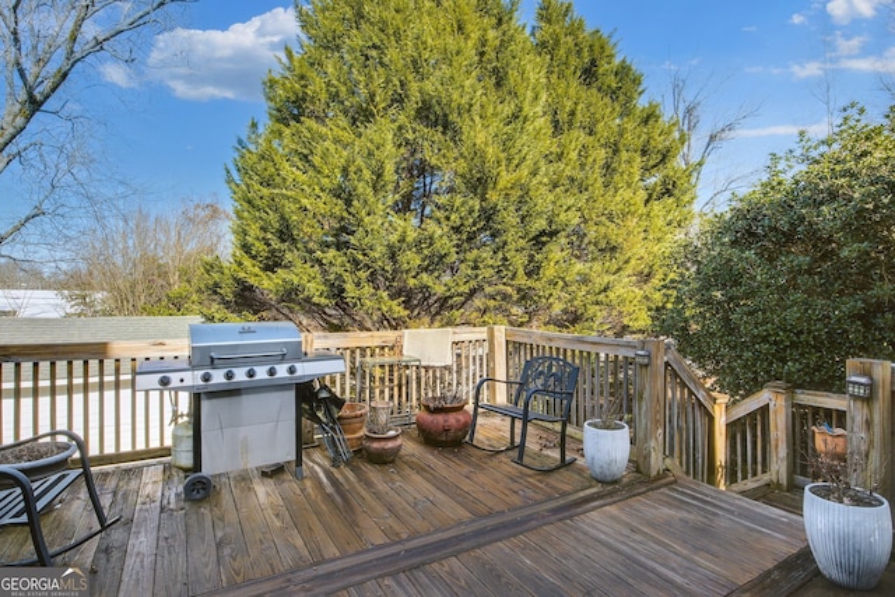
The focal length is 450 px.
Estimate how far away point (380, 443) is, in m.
3.469
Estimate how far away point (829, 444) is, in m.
3.525
